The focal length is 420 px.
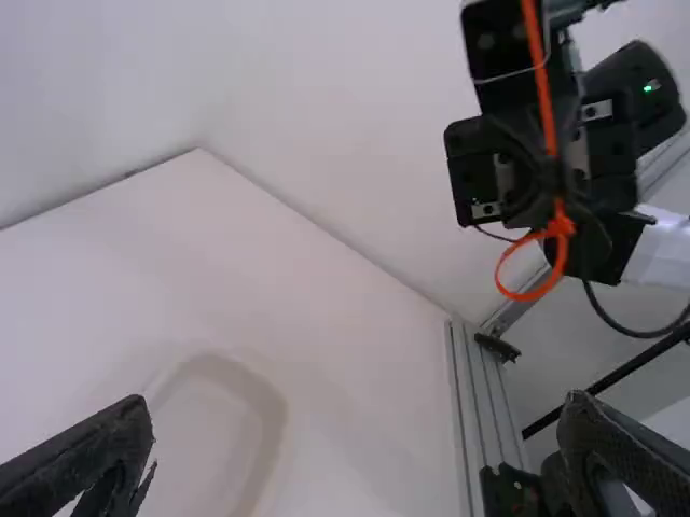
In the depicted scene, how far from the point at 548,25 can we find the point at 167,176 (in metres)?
0.716

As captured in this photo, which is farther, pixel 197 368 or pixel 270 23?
pixel 270 23

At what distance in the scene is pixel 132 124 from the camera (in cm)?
64.4

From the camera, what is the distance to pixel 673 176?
2.704 feet

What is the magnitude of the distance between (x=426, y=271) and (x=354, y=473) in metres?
0.555

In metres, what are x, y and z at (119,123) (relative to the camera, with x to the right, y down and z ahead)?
(-0.345, -0.204, 0.611)

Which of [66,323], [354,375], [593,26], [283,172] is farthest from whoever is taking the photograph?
[283,172]

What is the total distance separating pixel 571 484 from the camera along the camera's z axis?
0.292 feet

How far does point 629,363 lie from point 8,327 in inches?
37.50

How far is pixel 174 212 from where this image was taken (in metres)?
0.698

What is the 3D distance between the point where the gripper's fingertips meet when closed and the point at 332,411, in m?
0.499

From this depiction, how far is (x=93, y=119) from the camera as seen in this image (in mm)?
550

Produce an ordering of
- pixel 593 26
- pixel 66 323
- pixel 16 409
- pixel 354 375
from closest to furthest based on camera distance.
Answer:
pixel 16 409
pixel 66 323
pixel 354 375
pixel 593 26

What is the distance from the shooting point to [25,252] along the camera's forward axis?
0.479m

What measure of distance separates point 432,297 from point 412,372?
11.59 inches

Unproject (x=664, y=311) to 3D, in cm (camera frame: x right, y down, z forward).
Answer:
(66.4, 10.5, 89.2)

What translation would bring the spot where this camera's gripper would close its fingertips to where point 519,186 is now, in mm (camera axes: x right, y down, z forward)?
(90, -76, 137)

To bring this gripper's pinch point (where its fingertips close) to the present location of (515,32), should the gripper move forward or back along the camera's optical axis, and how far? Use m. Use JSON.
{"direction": "forward", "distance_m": 0.120}

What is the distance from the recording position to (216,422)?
452mm

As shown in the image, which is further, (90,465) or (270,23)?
(270,23)

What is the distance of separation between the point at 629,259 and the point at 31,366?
0.525 m

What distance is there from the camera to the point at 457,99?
81.8 cm

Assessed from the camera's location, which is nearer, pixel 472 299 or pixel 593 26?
pixel 593 26

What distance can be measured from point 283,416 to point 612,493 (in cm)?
46.3

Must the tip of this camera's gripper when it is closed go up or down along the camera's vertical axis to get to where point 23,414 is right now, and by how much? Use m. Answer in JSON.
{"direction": "down", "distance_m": 0.096}

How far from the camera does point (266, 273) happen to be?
71.9cm

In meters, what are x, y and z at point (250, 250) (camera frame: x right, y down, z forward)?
(-0.183, -0.022, 0.742)
